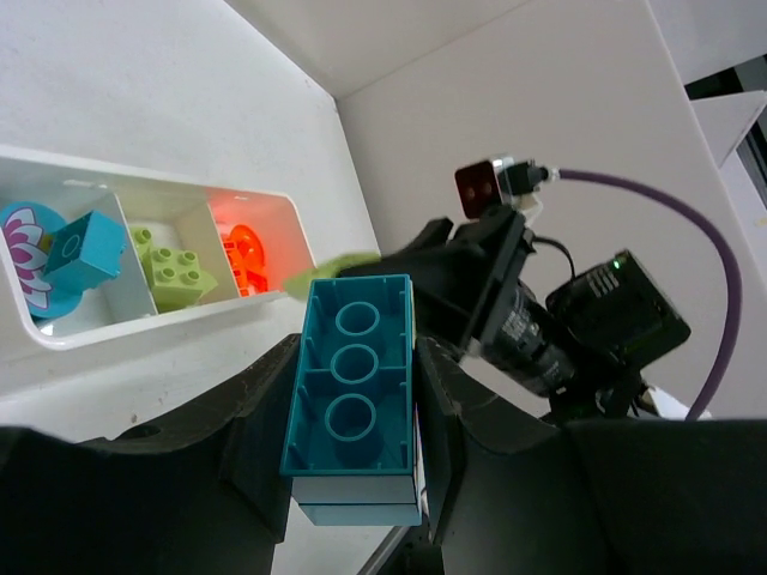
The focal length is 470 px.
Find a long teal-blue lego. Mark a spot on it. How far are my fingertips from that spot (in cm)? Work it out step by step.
Where the fingertips would meet: pixel (367, 345), depth ≈ 14.9 cm
Long teal-blue lego: pixel (342, 473), depth ≈ 10.7 cm
Ahead = object depth − fingertip depth = 10.7 − 14.9 = -4.2 cm
Right of the fingertips ≈ -0.4 cm
Down from the fingertips ≈ 2.5 cm
Straight-line distance = √(ahead² + right² + down²) = √((-4.2)² + (-0.4)² + 2.5²) = 4.9 cm
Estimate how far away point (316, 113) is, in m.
0.78
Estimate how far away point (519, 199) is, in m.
0.33
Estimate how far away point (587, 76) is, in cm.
77.0
